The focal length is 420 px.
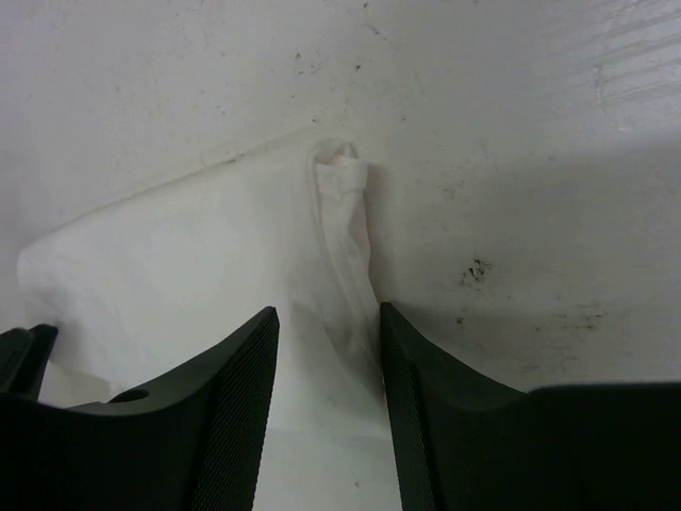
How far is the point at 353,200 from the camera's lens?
0.140 meters

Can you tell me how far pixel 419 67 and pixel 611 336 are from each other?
0.297ft

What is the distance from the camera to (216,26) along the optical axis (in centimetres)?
16.9

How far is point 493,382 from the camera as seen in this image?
7.9 cm

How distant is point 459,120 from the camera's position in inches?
4.65

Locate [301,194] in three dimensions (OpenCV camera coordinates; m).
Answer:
(-0.014, -0.023, 0.149)

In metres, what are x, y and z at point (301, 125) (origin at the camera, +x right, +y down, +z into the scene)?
(-0.015, -0.049, 0.153)

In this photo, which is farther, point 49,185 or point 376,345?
point 49,185

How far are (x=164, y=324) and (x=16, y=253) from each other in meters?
0.299

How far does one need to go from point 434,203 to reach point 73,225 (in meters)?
0.266

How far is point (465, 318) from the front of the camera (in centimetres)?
13.1

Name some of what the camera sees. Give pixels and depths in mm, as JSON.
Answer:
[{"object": "clothes", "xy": [182, 257], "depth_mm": 212}]

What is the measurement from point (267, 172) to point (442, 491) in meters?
0.125

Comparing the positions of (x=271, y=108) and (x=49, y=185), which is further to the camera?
(x=49, y=185)

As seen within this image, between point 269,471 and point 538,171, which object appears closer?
point 538,171

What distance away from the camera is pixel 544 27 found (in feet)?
0.328

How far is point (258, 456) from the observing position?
4.64 inches

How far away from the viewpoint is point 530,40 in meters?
0.103
